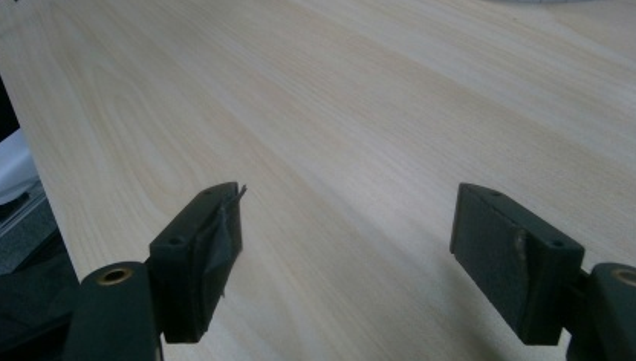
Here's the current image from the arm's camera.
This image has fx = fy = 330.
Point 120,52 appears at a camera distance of 23.7 cm.
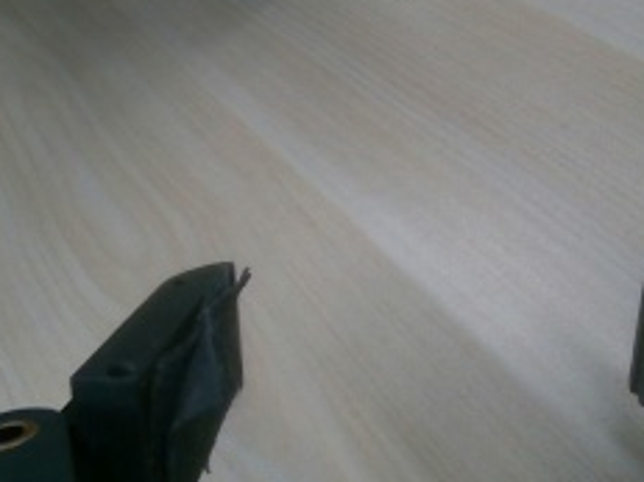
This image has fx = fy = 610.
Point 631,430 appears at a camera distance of 11.1 cm.
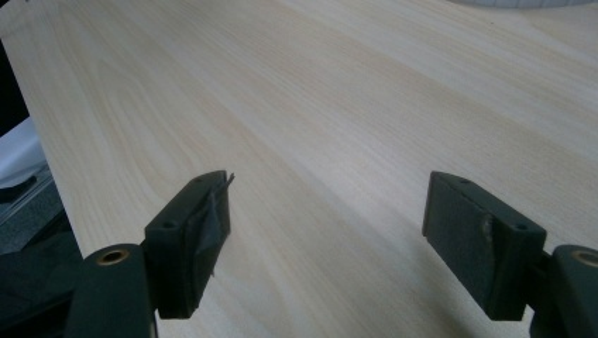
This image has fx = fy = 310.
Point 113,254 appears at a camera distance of 6.8 cm.
